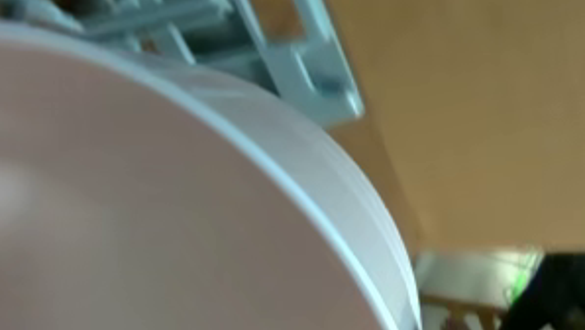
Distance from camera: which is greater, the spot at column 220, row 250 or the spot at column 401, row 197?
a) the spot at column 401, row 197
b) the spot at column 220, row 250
a
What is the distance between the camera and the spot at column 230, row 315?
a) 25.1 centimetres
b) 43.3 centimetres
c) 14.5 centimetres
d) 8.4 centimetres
c
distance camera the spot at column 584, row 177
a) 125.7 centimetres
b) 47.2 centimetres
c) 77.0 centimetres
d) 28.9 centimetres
b
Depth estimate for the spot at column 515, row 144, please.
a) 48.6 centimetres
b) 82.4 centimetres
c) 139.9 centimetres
a
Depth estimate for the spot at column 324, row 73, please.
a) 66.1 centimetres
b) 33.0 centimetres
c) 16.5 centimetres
b
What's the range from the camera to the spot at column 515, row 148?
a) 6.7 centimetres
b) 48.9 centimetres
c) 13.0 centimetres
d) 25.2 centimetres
b
